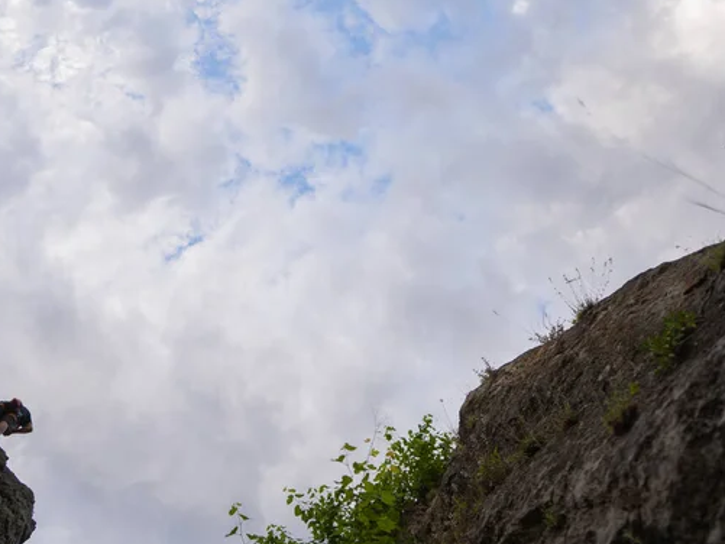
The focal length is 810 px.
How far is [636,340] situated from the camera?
8.44 meters

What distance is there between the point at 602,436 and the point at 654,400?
880mm

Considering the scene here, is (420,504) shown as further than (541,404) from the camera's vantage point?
Yes

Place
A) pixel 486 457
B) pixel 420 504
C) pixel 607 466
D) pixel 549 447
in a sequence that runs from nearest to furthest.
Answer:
pixel 607 466, pixel 549 447, pixel 486 457, pixel 420 504

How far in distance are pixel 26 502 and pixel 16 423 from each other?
1.80 metres

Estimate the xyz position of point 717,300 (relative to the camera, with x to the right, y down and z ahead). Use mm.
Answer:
(2951, 235, 6805)

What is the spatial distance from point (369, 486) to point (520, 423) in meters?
2.19

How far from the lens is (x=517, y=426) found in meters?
10.2

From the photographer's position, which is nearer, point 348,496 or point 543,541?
point 543,541

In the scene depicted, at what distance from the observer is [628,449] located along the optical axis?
6338 mm

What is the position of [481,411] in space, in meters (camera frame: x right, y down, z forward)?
(1.74, 2.04, 11.90)

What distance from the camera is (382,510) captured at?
11140 millimetres

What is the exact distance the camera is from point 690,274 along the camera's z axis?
27.9 feet

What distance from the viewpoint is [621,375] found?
801 cm

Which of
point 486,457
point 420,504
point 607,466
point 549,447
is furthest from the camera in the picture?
point 420,504

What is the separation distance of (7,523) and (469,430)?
7.38 metres

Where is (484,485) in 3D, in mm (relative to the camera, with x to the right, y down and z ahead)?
(1428, 2509, 9565)

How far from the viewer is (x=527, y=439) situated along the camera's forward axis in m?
9.04

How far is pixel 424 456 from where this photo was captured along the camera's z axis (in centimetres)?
1291

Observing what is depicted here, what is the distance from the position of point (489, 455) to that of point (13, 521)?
25.9ft

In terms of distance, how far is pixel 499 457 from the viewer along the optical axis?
968cm

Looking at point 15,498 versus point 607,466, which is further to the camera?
point 15,498

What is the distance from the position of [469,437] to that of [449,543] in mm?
2189
